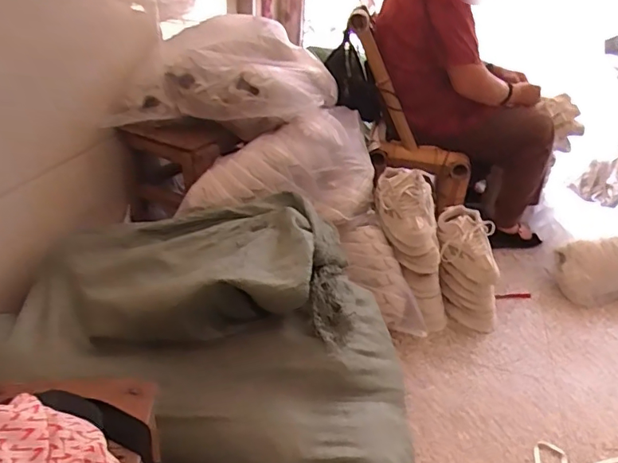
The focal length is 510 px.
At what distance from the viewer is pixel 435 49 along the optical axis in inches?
55.02

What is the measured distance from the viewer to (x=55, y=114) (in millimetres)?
1099

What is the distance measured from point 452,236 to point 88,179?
2.934 feet

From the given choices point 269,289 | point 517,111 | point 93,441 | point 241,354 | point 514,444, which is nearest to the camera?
point 93,441

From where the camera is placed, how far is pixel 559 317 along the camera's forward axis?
1426 millimetres

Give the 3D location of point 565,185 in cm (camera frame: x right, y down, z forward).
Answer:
(102.7, -18.3, 197.7)

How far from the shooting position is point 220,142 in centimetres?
116.8

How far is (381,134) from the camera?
5.169 ft

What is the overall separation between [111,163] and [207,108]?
263mm

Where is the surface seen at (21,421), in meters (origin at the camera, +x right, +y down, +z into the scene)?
(-0.181, 0.120, 0.336)

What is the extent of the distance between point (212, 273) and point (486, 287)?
0.854m

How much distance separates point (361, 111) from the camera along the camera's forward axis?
4.765 ft

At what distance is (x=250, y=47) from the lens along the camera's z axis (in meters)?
1.119

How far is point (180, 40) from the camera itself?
1.089 metres

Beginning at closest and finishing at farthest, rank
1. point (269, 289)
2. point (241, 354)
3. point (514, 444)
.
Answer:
1. point (269, 289)
2. point (241, 354)
3. point (514, 444)

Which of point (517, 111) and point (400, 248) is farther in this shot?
point (517, 111)

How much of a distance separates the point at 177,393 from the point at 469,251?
2.733 ft

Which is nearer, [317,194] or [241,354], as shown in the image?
[241,354]

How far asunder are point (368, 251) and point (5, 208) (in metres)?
0.728

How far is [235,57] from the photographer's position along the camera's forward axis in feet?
3.619

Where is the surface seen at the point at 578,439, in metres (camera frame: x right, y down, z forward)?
(0.588, 0.455, 1.076)

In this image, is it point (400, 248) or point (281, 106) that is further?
point (400, 248)

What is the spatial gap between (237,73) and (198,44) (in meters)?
0.093
